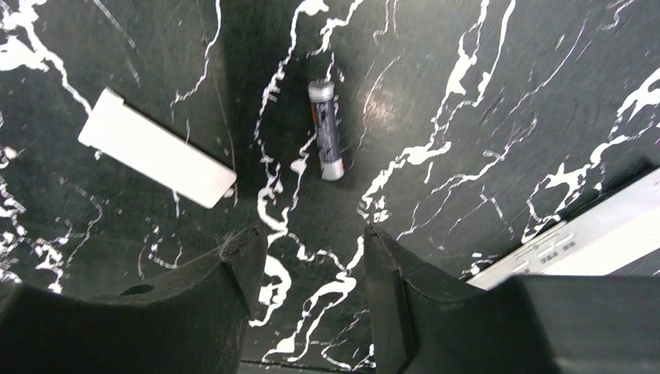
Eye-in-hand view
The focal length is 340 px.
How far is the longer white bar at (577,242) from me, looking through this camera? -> Somewhere near 18.0 cm.
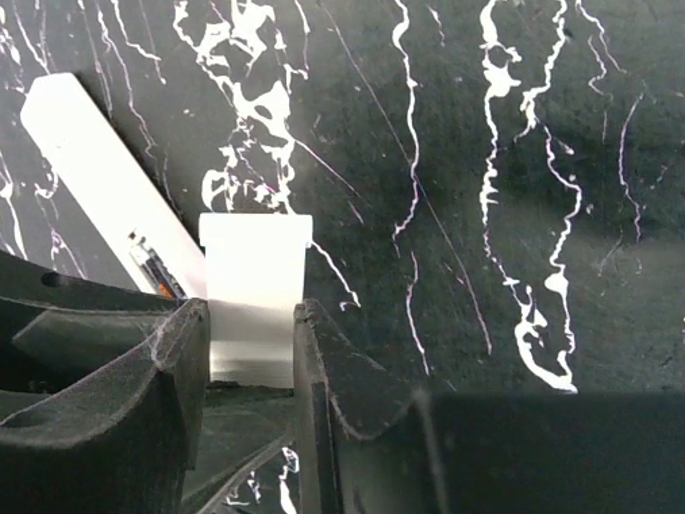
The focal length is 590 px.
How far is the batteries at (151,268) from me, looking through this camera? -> Somewhere near 27.9 cm.
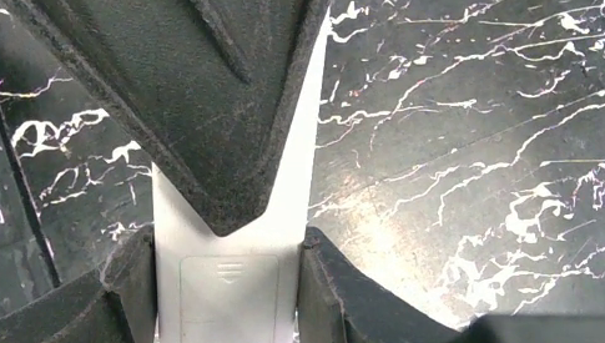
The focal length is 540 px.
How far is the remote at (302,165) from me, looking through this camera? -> Somewhere near 11.7 cm.
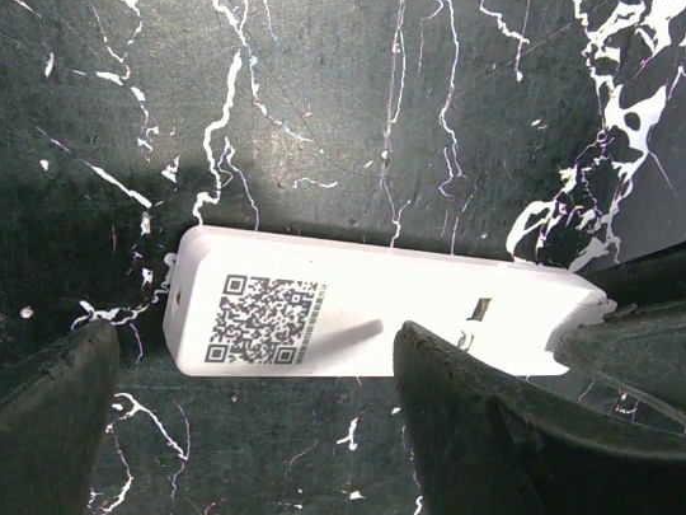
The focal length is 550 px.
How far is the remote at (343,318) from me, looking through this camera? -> Somewhere near 14.9 cm.
